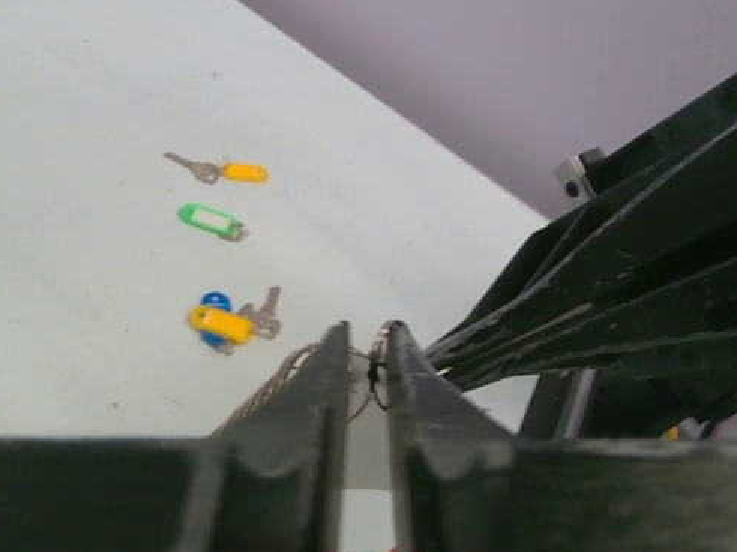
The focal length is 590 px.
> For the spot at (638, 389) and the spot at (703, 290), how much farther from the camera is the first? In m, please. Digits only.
0.373
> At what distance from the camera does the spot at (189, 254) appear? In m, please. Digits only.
0.476
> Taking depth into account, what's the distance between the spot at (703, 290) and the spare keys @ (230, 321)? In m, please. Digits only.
0.352
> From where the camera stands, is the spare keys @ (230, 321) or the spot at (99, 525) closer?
spot at (99, 525)
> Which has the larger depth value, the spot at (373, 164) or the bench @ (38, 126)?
spot at (373, 164)
